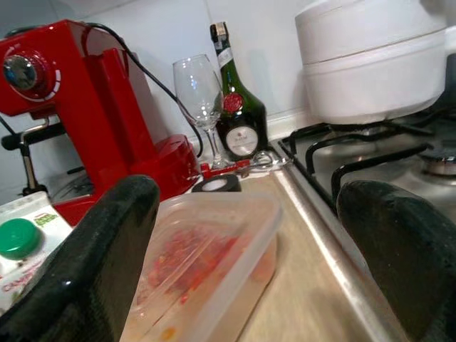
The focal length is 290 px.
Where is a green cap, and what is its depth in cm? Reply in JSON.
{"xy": [19, 235], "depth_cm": 21.5}
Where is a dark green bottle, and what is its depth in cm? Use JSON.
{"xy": [241, 125], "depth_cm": 50.3}
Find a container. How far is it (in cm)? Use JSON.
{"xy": [209, 265], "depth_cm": 19.7}
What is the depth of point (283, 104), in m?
0.605
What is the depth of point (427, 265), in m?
0.062
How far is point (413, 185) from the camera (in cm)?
28.0
